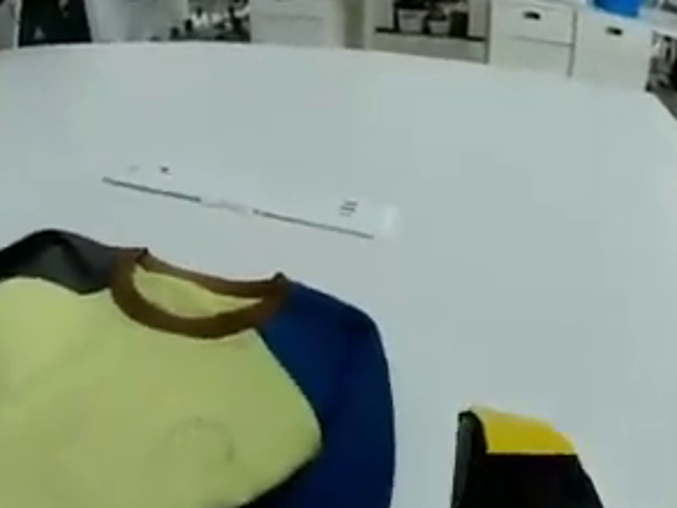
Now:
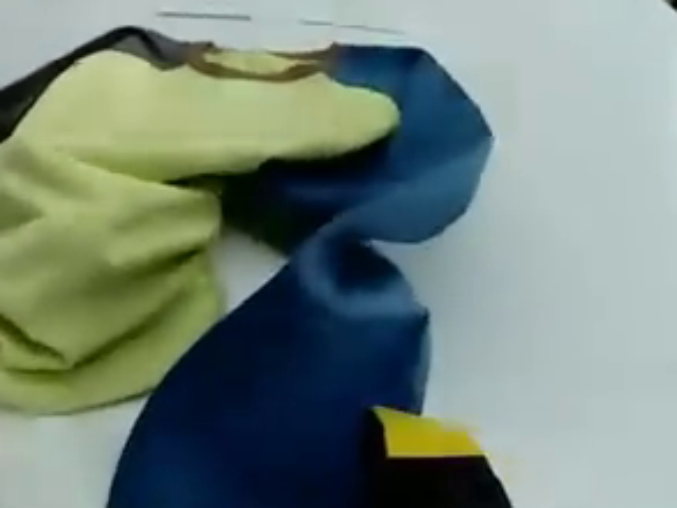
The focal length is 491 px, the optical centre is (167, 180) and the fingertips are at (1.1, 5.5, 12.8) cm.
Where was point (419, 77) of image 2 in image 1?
[359, 364]
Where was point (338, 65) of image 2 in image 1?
[274, 320]
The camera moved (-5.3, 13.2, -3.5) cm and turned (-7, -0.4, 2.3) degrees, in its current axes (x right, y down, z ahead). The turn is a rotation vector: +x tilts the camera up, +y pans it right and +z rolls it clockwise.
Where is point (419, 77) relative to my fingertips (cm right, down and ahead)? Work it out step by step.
In image 1: (359, 364)
Lens distortion: too large to triangulate
Depth by eye ≈ 26.2 cm
Right of the camera ≈ 15.1 cm
Down from the camera ≈ -6.2 cm
From the fingertips = (right, down, depth) − fingertips = (15.1, -6.2, 26.2) − (1.1, 5.5, 12.8) = (14.0, -11.7, 13.4) cm
Between the fingers? no
